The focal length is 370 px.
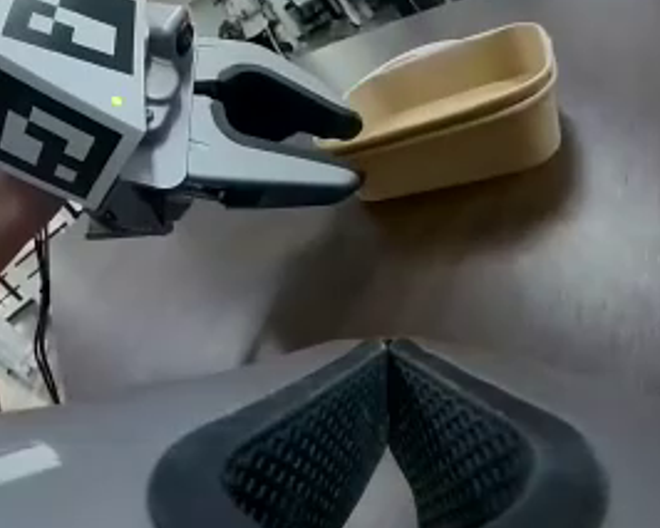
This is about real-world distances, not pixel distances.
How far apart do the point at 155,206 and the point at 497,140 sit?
18.2 centimetres

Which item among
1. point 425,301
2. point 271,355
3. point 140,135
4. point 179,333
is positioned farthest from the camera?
point 179,333

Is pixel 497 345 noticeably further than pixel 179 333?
No

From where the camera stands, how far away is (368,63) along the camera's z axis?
0.52 meters

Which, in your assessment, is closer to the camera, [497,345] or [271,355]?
[497,345]

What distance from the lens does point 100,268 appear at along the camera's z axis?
52.4cm

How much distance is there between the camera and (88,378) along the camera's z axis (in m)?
0.33

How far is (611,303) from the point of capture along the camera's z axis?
0.13 meters

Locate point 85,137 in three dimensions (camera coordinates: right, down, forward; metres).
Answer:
(-0.095, -0.042, 0.128)

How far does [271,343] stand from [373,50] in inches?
20.77

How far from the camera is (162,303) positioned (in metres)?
0.35

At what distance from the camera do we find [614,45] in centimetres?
22.0

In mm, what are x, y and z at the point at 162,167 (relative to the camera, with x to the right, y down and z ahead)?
(-76, -40, 161)

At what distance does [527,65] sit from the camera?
225 millimetres

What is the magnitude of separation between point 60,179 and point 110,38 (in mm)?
64

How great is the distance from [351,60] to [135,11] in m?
0.53

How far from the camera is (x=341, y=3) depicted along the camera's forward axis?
12.904 ft

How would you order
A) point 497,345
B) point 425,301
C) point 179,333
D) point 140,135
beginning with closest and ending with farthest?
point 140,135 < point 497,345 < point 425,301 < point 179,333

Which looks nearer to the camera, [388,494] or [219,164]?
[388,494]

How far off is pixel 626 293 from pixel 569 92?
0.579 ft

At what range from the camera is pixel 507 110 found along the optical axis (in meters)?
0.17

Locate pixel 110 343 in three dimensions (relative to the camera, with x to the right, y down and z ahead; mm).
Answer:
(-207, 83, 354)

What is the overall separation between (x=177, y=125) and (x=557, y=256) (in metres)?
0.19
